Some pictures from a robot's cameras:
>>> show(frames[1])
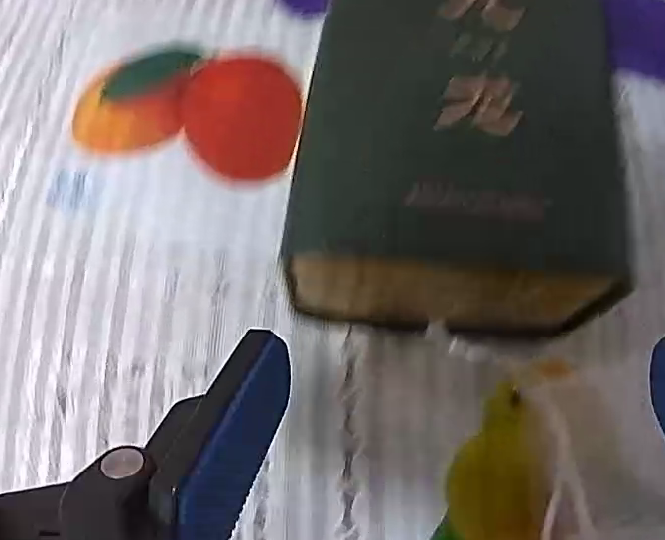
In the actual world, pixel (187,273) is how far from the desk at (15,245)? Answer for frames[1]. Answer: Roughly 63 millimeters.
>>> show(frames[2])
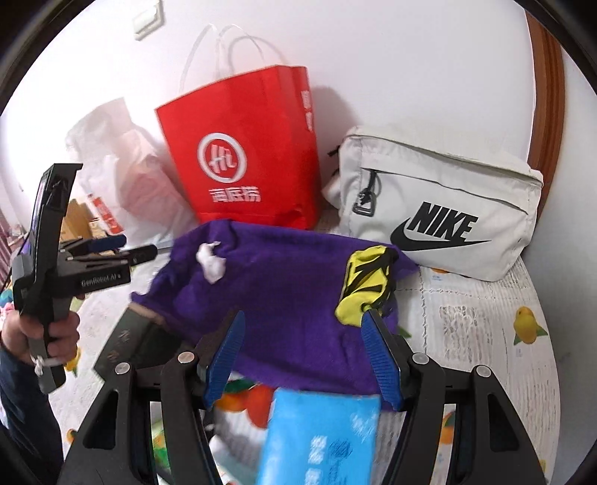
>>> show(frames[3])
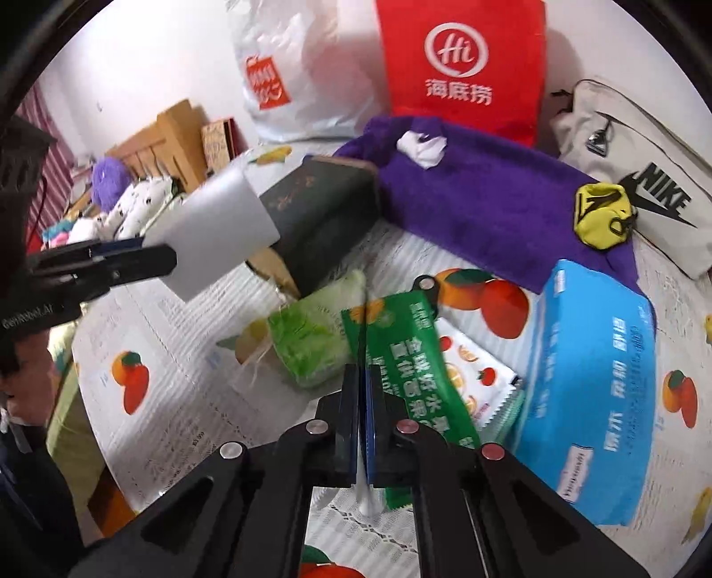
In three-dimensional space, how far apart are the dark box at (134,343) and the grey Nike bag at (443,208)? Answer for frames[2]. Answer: Roughly 413 millimeters.
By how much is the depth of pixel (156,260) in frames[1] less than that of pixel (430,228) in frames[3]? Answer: 44 millimeters.
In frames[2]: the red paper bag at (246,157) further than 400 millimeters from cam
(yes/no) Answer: No.
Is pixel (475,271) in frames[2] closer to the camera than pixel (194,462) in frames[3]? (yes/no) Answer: No.
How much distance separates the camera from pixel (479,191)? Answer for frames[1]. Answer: Roughly 126 millimeters.
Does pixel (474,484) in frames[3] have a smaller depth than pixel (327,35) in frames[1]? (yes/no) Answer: Yes.
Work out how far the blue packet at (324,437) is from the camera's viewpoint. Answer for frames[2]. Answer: Roughly 132 millimeters.
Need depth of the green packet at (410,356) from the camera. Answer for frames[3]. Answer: Roughly 151 millimeters.
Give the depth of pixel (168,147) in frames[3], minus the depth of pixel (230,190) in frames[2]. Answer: 351 millimeters.
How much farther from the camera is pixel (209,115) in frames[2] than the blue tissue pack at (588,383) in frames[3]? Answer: 163 millimeters.
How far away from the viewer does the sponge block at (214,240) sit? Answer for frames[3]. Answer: Roughly 140 millimeters.
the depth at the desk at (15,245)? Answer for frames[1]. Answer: Roughly 185 millimeters.
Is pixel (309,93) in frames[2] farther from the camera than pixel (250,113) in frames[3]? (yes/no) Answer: No.
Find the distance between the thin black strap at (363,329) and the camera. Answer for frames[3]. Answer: Roughly 163 millimeters.
